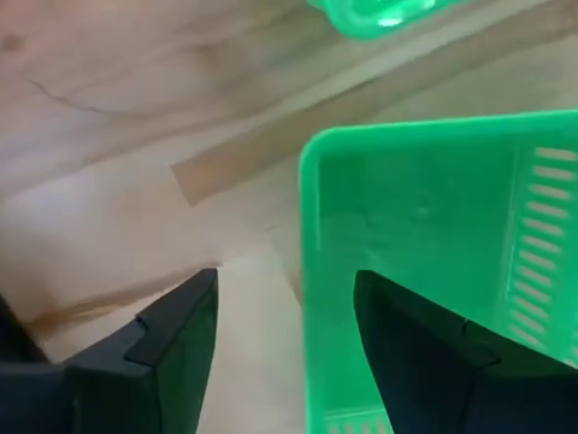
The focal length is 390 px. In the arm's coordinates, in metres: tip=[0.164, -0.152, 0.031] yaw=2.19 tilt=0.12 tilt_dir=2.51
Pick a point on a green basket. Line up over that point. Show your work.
Green basket: pixel (481, 206)
Spot straight below the gripper: (268, 225)
Error right in the picture: about 0.095 m
Error up in the picture: about 0.005 m
Picture right, in the arm's axes = (cos(yaw), sin(yaw)) = (cos(2.19), sin(2.19)) = (-0.580, 0.814)
Picture up, in the arm's axes = (-sin(yaw), cos(yaw)) = (-0.814, -0.580)
Move = error right * picture right + error up * picture up = 0.095 * (-0.580, 0.814) + 0.005 * (-0.814, -0.580) = (-0.059, 0.074) m
New position = tip + move = (0.164, -0.152) + (-0.059, 0.074) = (0.105, -0.078) m
Length of the move = sqrt((-0.059)^2 + 0.074^2) = 0.095 m
Already lined up (within 0.02 m)? 0.095 >= 0.02, so no
